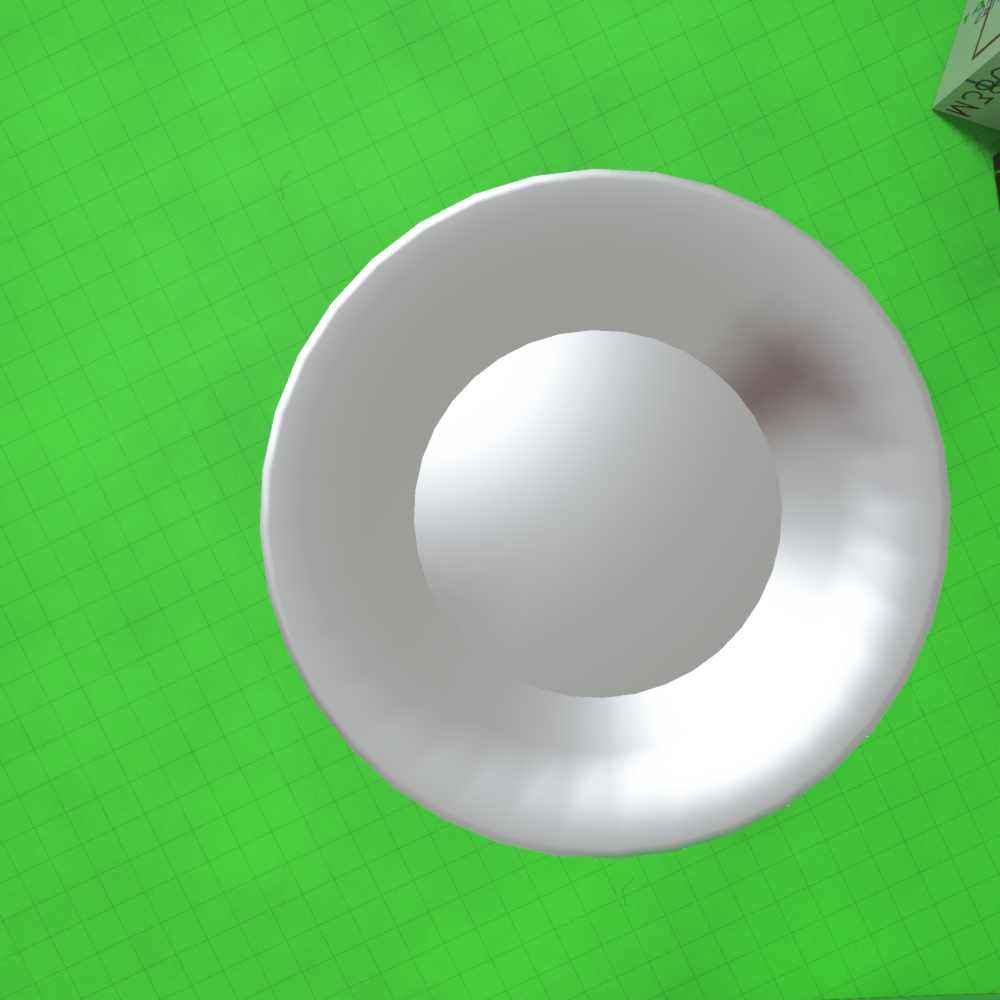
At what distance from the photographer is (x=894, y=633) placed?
253 mm

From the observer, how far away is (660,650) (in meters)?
0.269

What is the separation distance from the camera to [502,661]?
269mm

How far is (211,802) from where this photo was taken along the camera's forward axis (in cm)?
27.5

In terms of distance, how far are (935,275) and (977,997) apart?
0.243 metres

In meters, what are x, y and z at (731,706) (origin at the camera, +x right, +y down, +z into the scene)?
(0.075, 0.067, 0.264)

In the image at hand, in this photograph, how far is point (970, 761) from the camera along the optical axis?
0.274 meters

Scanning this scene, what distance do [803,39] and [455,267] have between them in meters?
0.139

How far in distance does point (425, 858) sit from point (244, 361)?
178 mm

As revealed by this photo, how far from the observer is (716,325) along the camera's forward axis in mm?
262

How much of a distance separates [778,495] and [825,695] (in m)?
0.065

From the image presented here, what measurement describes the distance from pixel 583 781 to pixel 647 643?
0.160ft

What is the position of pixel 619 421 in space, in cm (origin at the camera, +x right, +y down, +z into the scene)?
(3.9, -2.6, 26.7)

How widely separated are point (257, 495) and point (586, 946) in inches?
7.43

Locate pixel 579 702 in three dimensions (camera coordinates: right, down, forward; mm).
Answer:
(26, 67, 269)

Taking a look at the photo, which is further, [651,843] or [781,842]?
[781,842]

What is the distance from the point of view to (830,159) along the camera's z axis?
0.268m

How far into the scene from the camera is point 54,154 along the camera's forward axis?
269mm

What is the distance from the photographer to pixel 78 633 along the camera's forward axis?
27.3 centimetres
